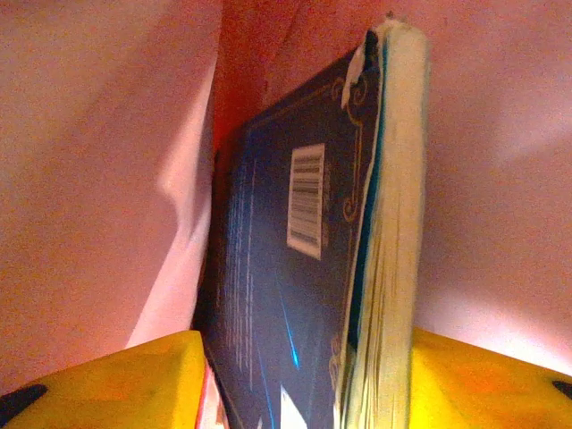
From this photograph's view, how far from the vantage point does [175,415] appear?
0.07m

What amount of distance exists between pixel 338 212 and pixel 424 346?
1.39 inches

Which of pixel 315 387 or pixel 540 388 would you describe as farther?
pixel 315 387

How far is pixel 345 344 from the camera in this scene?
2.89 inches

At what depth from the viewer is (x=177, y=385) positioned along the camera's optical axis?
74 mm

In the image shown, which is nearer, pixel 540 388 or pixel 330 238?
pixel 540 388

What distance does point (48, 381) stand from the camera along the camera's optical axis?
65 millimetres

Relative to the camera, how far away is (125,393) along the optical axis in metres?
0.06

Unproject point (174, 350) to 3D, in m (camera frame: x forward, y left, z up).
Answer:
(0.077, 0.024, -0.029)

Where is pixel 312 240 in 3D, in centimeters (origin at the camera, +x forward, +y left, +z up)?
(9.0, -0.7, -0.6)

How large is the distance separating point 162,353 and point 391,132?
0.07 metres

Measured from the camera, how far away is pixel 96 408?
0.06 m

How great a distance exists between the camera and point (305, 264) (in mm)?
93

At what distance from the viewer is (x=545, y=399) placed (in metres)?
0.06

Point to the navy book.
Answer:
(268, 268)

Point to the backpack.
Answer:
(90, 178)

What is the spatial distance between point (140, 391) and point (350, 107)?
70 millimetres
